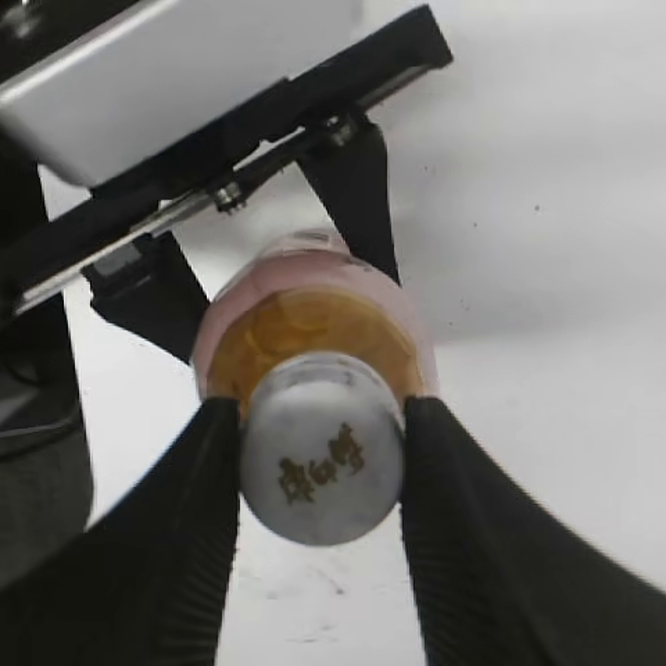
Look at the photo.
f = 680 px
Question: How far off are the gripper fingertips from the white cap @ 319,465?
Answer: I estimate 0.008m.

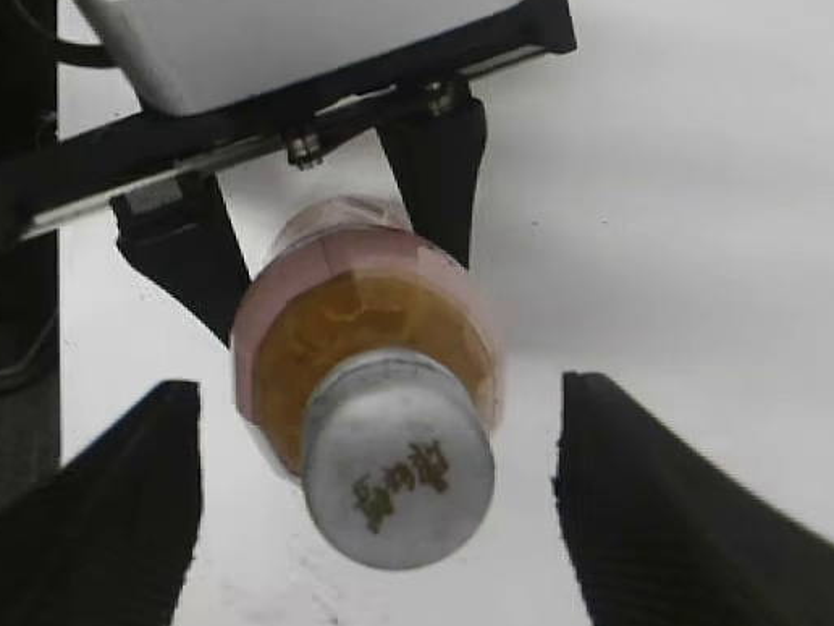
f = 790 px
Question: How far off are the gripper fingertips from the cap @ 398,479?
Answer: I estimate 0.008m.

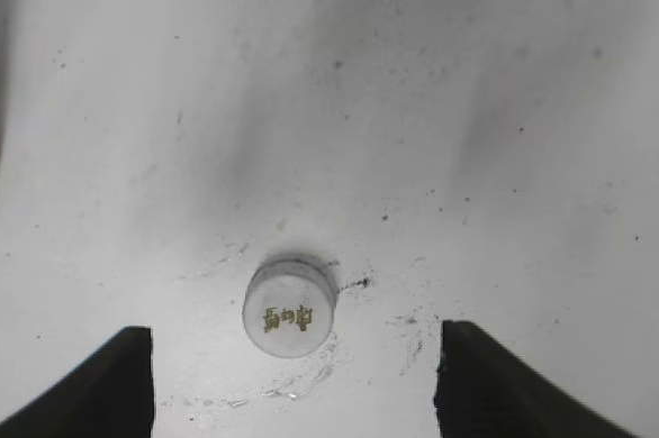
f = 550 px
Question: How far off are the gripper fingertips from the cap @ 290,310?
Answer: I estimate 0.048m.

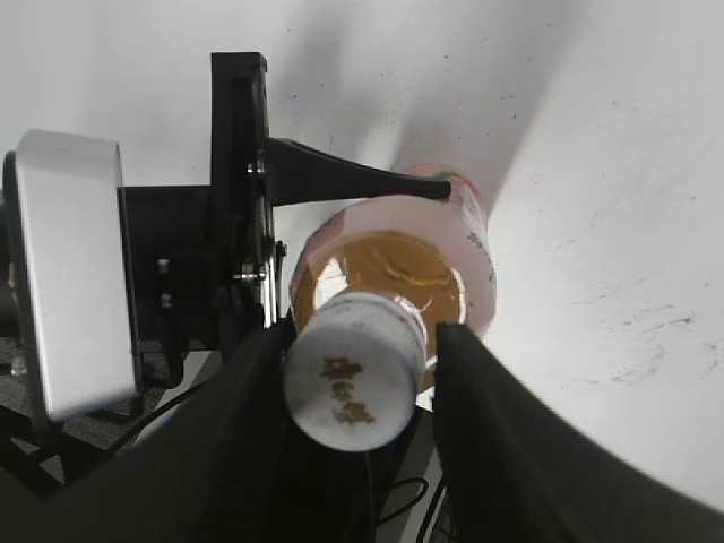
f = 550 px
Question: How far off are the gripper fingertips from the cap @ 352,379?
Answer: I estimate 0.009m.

